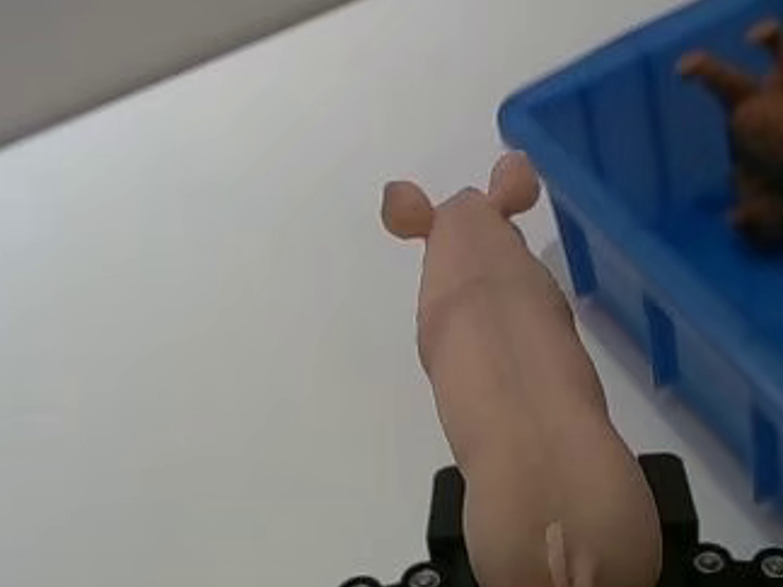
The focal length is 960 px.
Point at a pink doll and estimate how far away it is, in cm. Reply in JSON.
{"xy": [523, 411], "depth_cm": 15.4}
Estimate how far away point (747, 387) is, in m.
0.197
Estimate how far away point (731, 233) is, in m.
0.313
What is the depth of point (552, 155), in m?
0.251
